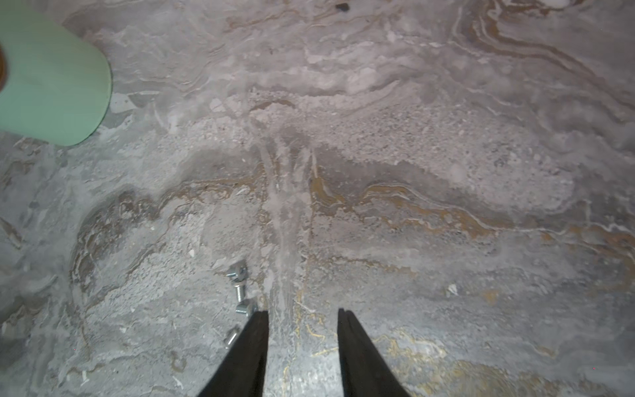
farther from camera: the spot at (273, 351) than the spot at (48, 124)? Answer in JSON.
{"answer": false}

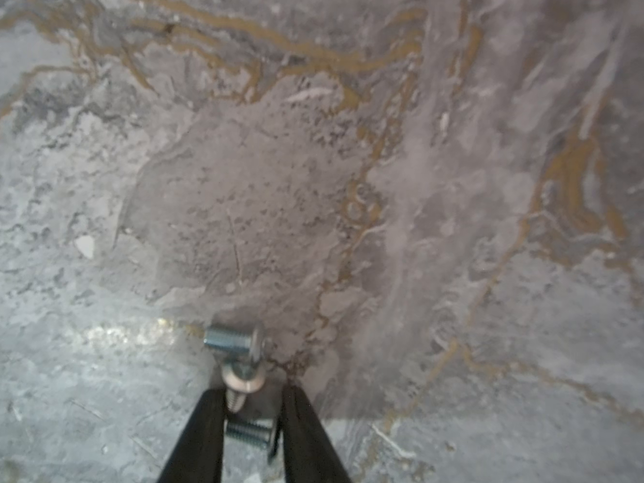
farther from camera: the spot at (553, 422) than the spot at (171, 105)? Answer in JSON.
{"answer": true}

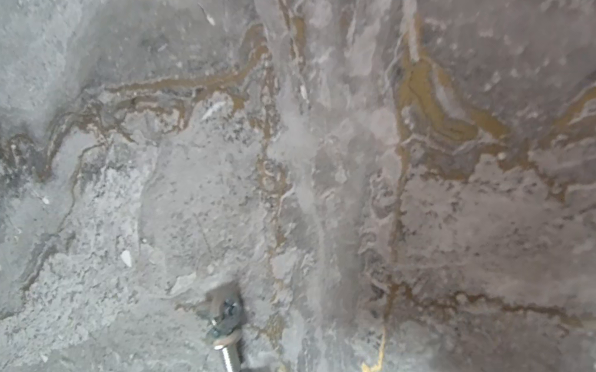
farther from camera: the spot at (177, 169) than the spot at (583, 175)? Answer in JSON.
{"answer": true}

